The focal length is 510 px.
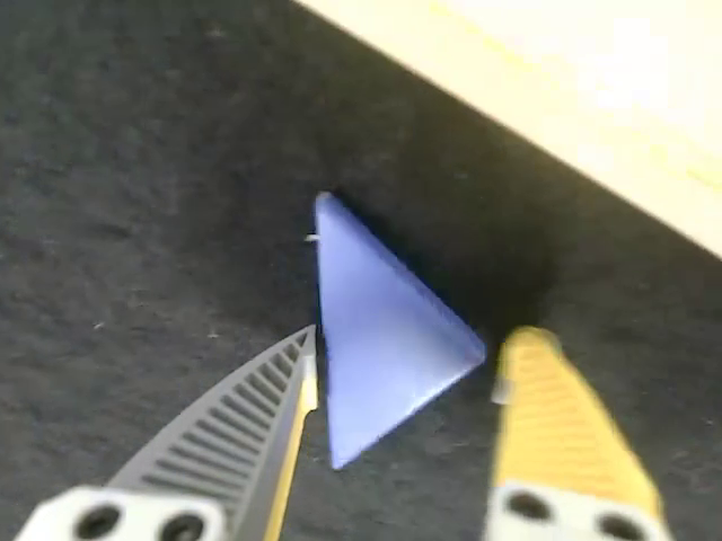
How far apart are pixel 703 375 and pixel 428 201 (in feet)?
0.23

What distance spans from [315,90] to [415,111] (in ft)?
0.06

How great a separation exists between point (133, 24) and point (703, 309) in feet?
0.40

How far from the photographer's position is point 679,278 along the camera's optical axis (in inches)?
4.00

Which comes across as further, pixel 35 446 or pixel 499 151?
pixel 35 446

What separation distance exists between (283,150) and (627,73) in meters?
0.06

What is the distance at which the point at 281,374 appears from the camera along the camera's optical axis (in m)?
0.10

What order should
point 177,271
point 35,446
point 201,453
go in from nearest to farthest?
1. point 201,453
2. point 177,271
3. point 35,446

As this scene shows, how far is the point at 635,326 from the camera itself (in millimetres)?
107

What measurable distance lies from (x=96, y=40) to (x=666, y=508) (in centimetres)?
16.3

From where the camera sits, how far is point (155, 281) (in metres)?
0.12

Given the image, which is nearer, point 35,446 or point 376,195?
point 376,195

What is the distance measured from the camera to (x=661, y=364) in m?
0.11

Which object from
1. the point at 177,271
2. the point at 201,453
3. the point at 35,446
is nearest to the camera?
the point at 201,453

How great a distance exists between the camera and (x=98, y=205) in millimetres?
109

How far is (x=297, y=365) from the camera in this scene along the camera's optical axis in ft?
0.34

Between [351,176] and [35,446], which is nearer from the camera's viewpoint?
[351,176]

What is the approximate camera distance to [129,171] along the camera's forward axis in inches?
4.13

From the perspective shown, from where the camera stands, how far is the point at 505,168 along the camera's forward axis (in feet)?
0.32

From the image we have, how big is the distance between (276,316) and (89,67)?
61mm

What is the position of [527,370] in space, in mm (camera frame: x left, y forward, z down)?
(-35, 101, 21)

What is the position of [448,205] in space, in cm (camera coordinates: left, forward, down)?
(-1.9, 10.0, -1.1)

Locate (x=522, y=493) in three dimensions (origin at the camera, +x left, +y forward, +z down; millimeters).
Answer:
(-25, 75, 33)
